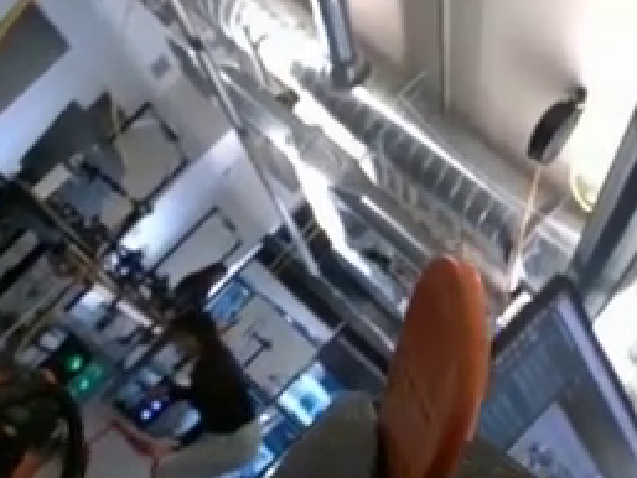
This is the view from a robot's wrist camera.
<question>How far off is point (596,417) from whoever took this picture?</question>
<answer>39.9 in</answer>
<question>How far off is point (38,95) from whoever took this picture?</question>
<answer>210.7 in</answer>
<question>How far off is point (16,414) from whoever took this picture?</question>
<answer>117.7 in</answer>
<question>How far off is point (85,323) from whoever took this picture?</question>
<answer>197.7 in</answer>
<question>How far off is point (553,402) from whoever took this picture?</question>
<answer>37.8 in</answer>
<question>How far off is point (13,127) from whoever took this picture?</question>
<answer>207.8 in</answer>
